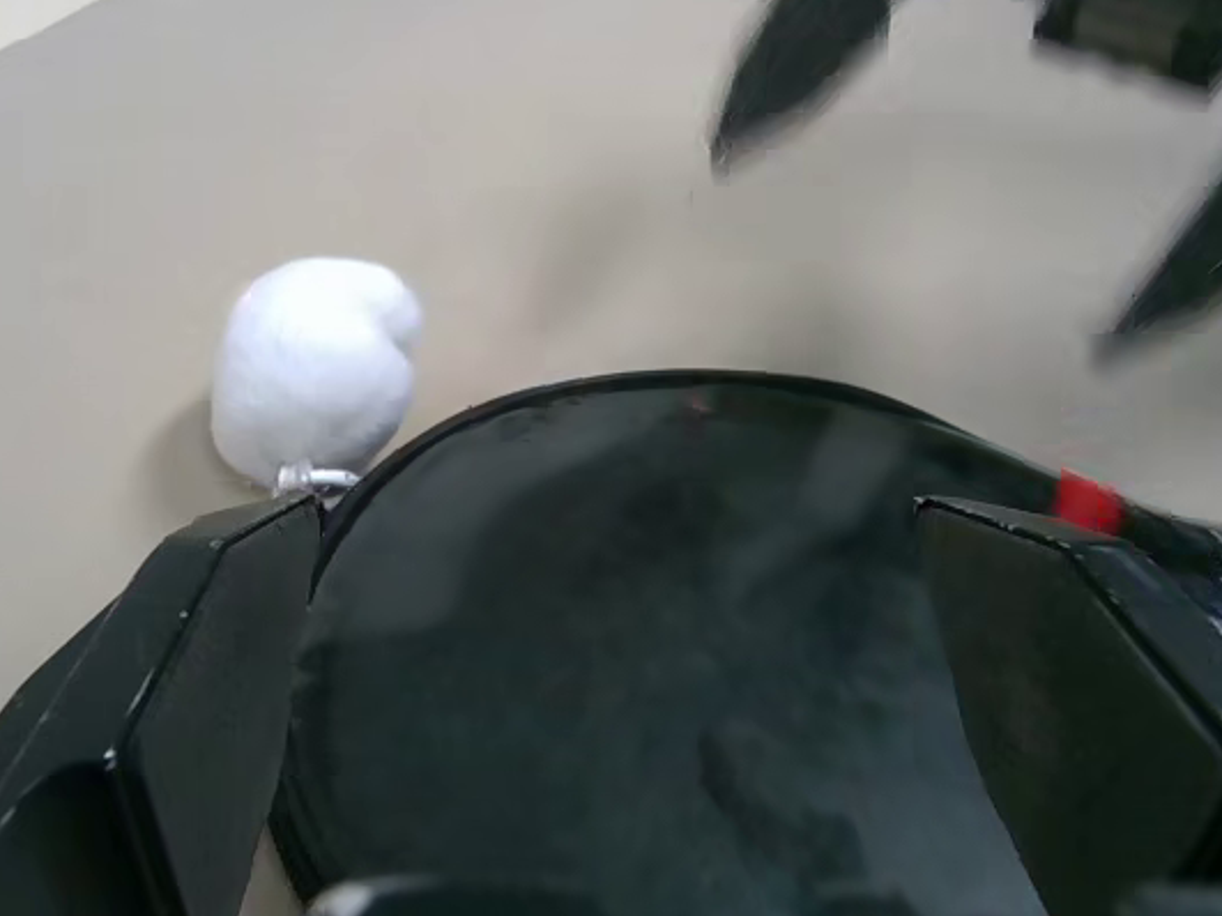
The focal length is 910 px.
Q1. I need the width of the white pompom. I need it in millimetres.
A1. 45

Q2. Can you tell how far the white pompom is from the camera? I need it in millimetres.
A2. 205

